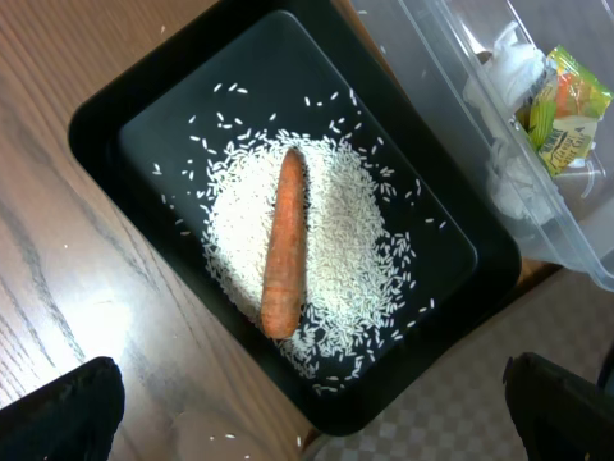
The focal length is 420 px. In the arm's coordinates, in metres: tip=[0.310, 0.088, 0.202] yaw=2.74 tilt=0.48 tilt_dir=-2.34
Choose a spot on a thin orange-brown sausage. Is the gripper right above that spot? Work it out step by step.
Thin orange-brown sausage: at (282, 243)
Spot straight below the gripper: (256, 274)
Gap right in the picture ≈ 0.015 m
Gap up in the picture ≈ 0.023 m
Picture right, in the arm's axes = (cos(yaw), sin(yaw)) = (cos(2.74), sin(2.74)) = (-0.920, 0.391)
Picture up, in the arm's axes = (-sin(yaw), cos(yaw)) = (-0.391, -0.920)
Move = gap right * picture right + gap up * picture up = 0.015 * (-0.920, 0.391) + 0.023 * (-0.391, -0.920) = (-0.023, -0.015) m
Goal = tip + move = (0.310, 0.088) + (-0.023, -0.015) = (0.287, 0.073) m
Distance to move = sqrt((-0.023)^2 + (-0.015)^2) = 0.027 m
Lined up (within 0.02 m)? 0.027 >= 0.02, so no
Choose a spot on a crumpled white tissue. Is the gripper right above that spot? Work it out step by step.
Crumpled white tissue: at (513, 192)
Spot straight below the gripper: (256, 274)
Gap right in the picture ≈ 0.167 m
Gap up in the picture ≈ 0.059 m
Picture right, in the arm's axes = (cos(yaw), sin(yaw)) = (cos(2.74), sin(2.74)) = (-0.920, 0.391)
Picture up, in the arm's axes = (-sin(yaw), cos(yaw)) = (-0.391, -0.920)
Move = gap right * picture right + gap up * picture up = 0.167 * (-0.920, 0.391) + 0.059 * (-0.391, -0.920) = (-0.177, 0.011) m
Goal = tip + move = (0.310, 0.088) + (-0.177, 0.011) = (0.133, 0.099) m
Distance to move = sqrt((-0.177)^2 + 0.011^2) = 0.177 m
Lined up (within 0.02 m)? 0.177 >= 0.02, so no
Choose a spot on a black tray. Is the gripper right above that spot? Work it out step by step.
Black tray: at (104, 115)
Spot straight below the gripper: (256, 274)
Gap right in the picture ≈ -0.098 m
Gap up in the picture ≈ 0.104 m
Picture right, in the arm's axes = (cos(yaw), sin(yaw)) = (cos(2.74), sin(2.74)) = (-0.920, 0.391)
Picture up, in the arm's axes = (-sin(yaw), cos(yaw)) = (-0.391, -0.920)
Move = gap right * picture right + gap up * picture up = -0.098 * (-0.920, 0.391) + 0.104 * (-0.391, -0.920) = (0.049, -0.134) m
Goal = tip + move = (0.310, 0.088) + (0.049, -0.134) = (0.359, -0.046) m
Distance to move = sqrt(0.049^2 + (-0.134)^2) = 0.143 m
Lined up (within 0.02 m)? 0.143 >= 0.02, so no
